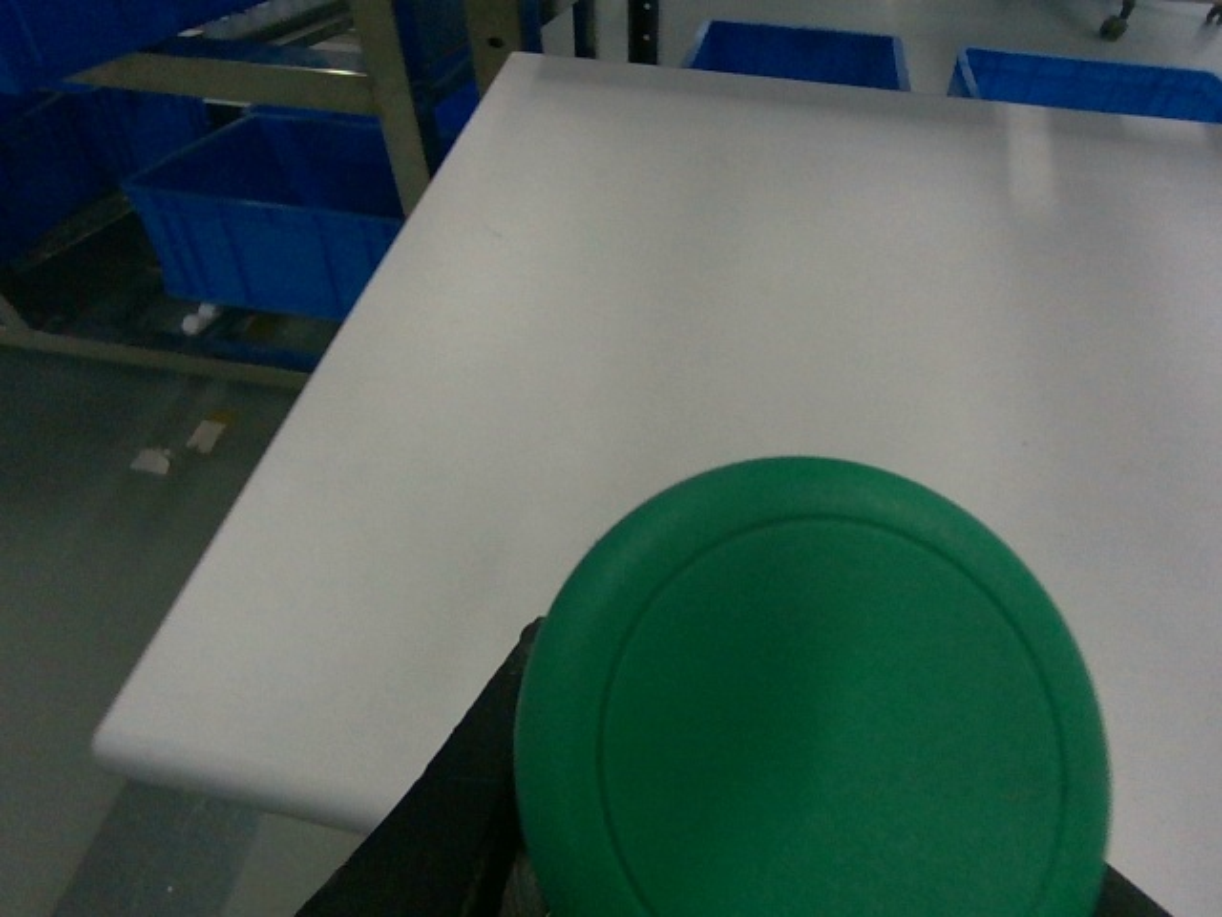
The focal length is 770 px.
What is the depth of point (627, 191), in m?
0.444
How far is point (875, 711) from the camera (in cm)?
6.2
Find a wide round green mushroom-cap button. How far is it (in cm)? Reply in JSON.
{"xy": [810, 688], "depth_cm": 6.2}
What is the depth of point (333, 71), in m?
0.666
